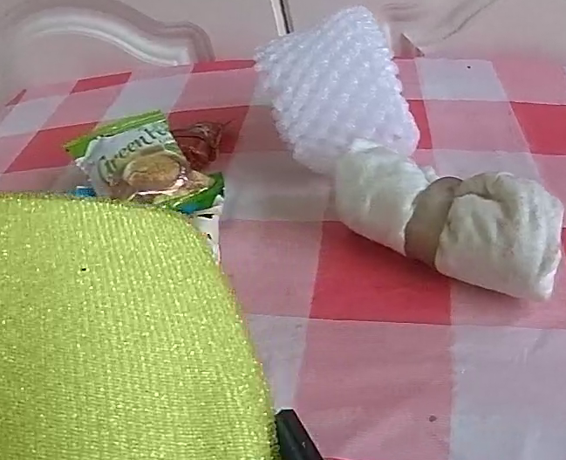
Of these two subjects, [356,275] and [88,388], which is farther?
[356,275]

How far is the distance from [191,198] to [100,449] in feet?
0.524

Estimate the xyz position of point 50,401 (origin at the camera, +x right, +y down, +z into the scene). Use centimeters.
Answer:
(-4.2, 3.2, 8.8)

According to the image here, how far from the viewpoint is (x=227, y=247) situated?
237 millimetres

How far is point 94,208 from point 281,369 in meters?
0.090

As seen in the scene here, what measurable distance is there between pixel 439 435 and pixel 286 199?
5.33 inches

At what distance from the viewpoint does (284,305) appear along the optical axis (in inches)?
8.16

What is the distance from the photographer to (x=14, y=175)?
1.056 feet

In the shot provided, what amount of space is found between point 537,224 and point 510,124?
0.417 ft

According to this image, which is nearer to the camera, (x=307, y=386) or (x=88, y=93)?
(x=307, y=386)

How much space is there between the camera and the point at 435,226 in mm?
194

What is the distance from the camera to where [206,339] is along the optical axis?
0.372 feet

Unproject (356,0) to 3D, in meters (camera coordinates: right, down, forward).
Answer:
(0.060, -0.159, 0.352)

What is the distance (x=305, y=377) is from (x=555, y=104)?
0.778 ft

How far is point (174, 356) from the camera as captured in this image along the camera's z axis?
10.6cm

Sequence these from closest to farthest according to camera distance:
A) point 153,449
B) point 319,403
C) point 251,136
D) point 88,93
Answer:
point 153,449 → point 319,403 → point 251,136 → point 88,93

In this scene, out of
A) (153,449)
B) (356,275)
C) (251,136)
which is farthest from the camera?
(251,136)

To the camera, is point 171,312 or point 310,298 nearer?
point 171,312

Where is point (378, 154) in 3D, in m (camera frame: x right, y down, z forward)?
(0.039, -0.030, 0.210)

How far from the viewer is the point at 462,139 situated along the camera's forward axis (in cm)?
27.7

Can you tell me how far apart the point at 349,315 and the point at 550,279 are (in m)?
0.079

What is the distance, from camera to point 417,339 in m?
0.187

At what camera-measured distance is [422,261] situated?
0.204 metres
